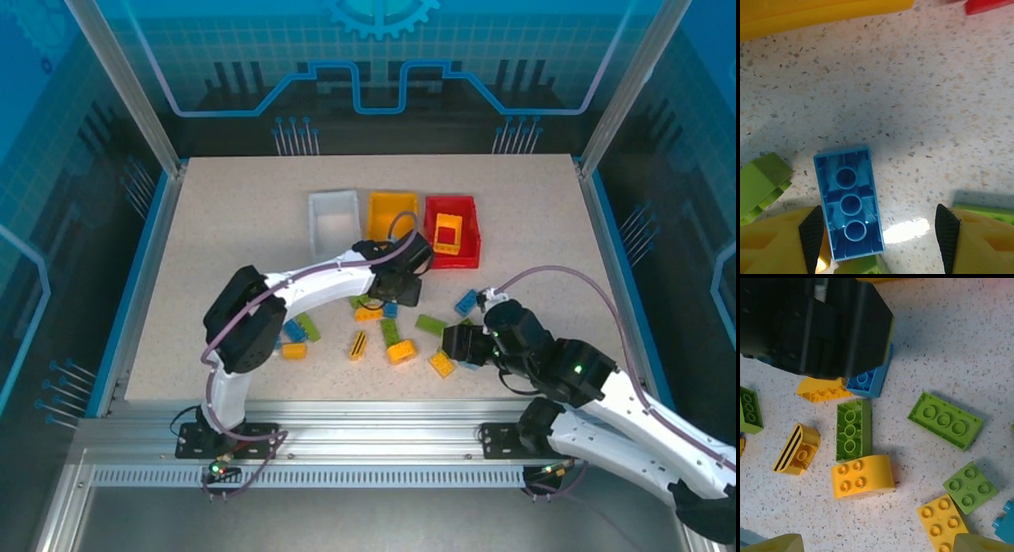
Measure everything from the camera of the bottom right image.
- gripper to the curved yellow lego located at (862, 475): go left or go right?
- Left.
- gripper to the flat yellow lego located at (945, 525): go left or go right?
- Right.
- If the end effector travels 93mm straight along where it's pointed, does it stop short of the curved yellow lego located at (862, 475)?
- Yes.
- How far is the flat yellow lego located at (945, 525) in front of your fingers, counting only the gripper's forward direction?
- 103mm.
